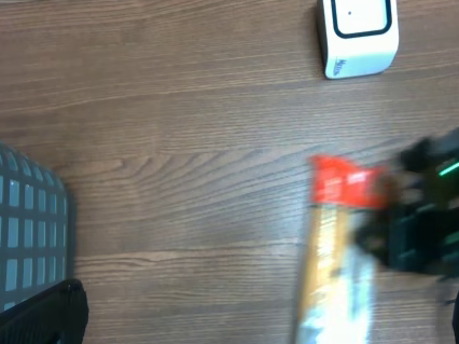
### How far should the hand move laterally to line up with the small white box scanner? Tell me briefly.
From here, 111 mm right.

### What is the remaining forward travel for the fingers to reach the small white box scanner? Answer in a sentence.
I'd say 405 mm.

